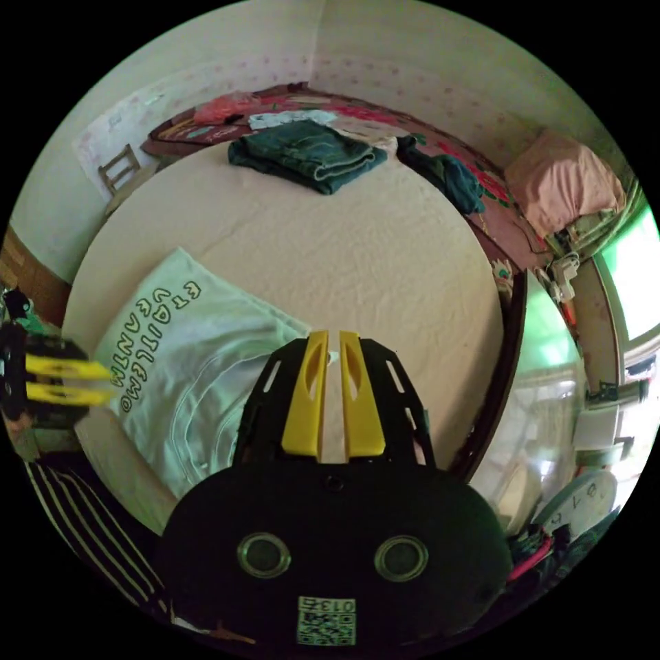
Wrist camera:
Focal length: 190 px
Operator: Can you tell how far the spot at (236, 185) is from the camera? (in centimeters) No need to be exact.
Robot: 26 centimeters
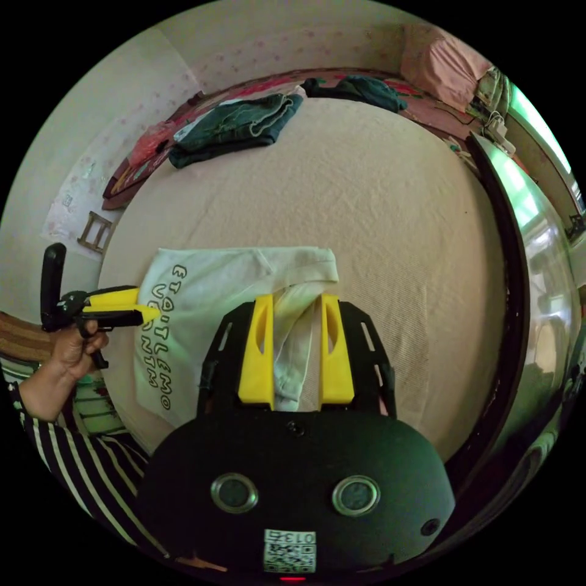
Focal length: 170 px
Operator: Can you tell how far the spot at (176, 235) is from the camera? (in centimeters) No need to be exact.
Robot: 22 centimeters
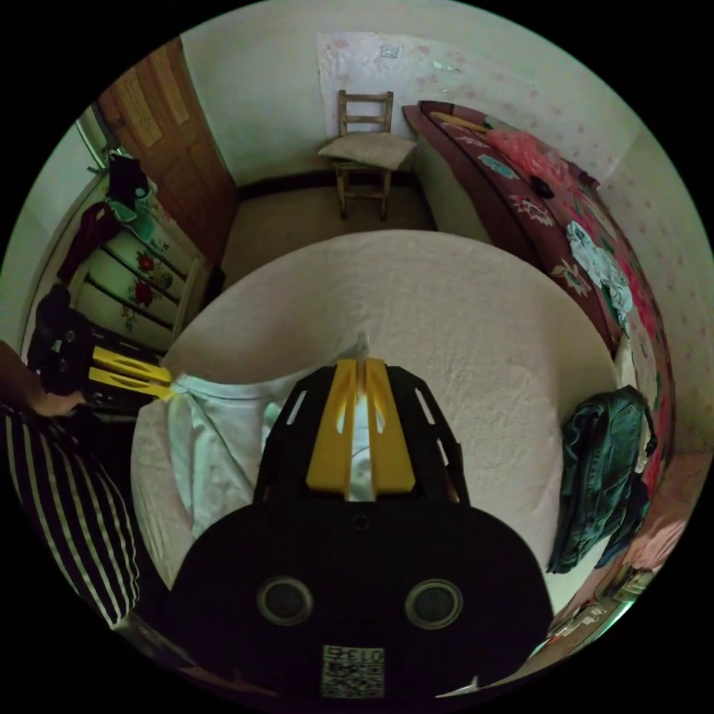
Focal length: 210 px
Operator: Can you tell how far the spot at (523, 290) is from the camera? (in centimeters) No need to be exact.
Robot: 22 centimeters
